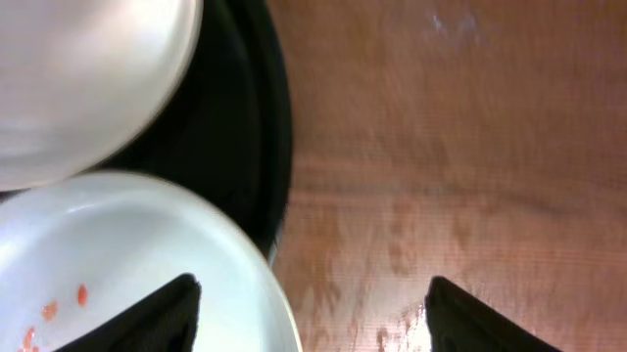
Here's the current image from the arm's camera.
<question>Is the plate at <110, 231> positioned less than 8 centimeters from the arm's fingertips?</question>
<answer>nope</answer>
